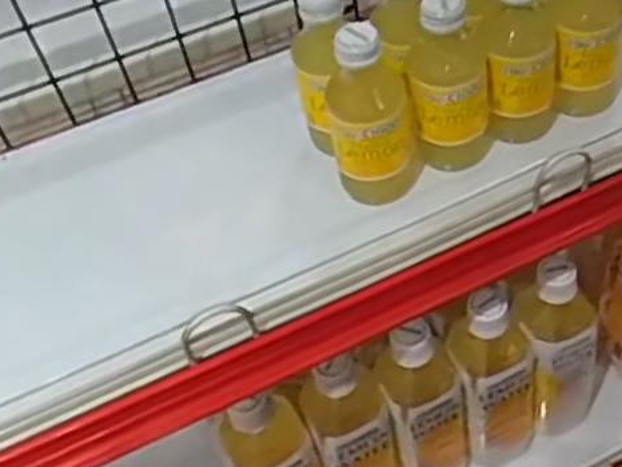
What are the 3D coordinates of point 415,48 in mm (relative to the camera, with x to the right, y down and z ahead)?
(68, -120, 548)

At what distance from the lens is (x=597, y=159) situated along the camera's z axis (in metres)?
0.549

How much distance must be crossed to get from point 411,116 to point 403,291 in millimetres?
114

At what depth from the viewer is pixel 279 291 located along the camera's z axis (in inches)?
20.62

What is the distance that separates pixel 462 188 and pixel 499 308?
0.326 ft

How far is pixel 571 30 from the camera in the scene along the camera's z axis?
0.546 meters

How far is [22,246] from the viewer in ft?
2.007

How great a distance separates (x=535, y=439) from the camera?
0.753 m

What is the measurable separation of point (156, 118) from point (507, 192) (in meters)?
0.279

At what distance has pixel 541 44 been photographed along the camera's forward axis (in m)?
0.557

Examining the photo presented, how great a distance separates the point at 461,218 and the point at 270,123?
0.574 ft

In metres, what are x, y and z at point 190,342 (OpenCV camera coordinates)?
(-0.068, 0.062, 0.513)

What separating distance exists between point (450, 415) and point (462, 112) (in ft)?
0.813

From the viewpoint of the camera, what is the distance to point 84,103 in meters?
0.725

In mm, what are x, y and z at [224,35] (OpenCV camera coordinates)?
(-73, -171, 747)

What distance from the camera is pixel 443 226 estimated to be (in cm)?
53.9

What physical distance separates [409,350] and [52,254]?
0.828 feet

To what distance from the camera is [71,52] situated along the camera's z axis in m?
0.775
